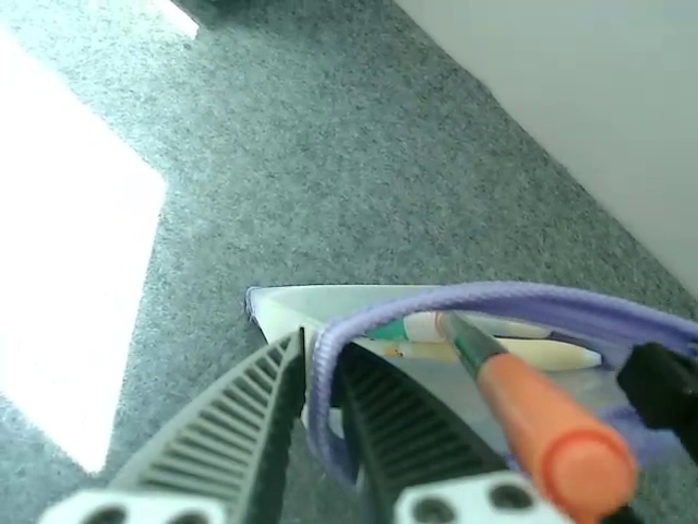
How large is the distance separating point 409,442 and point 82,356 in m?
0.221

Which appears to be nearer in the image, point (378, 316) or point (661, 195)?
point (378, 316)

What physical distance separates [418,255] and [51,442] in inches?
9.64

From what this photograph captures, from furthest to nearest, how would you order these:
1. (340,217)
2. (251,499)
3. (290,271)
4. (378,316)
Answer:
(340,217) → (290,271) → (378,316) → (251,499)

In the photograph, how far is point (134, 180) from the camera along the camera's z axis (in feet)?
0.973

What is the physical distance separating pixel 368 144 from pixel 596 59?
195mm

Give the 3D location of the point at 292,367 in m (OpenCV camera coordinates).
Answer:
(-0.013, 0.025, 0.118)

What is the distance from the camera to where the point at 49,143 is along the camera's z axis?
28.6 cm

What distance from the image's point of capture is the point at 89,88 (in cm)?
30.7

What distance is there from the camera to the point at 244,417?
3.82 inches

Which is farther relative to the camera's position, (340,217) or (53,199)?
(340,217)

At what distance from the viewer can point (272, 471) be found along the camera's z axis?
3.58 inches

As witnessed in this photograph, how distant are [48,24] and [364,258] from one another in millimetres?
252

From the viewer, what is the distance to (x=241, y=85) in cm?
35.1

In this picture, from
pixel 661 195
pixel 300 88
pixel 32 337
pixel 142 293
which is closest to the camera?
pixel 32 337

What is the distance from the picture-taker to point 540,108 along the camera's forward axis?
1.442ft

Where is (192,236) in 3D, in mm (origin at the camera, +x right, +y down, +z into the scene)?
(-93, -17, 298)

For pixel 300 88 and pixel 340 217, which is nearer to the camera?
pixel 340 217

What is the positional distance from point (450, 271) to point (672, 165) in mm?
219

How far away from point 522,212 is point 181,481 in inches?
15.07

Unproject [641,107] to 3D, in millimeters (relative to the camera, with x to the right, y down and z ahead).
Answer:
(236, -125, 395)

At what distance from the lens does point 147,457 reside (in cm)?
8.6

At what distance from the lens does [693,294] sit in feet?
1.504
